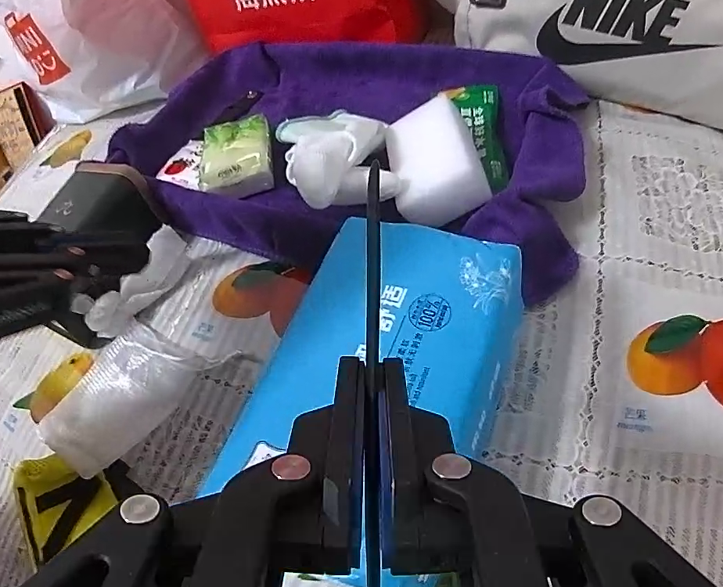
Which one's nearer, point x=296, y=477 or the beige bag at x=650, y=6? point x=296, y=477
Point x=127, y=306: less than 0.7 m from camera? yes
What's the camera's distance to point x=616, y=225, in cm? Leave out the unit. 26
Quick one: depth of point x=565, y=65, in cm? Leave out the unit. 32
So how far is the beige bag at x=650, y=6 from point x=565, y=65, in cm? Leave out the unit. 9
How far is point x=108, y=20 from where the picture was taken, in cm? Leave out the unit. 39
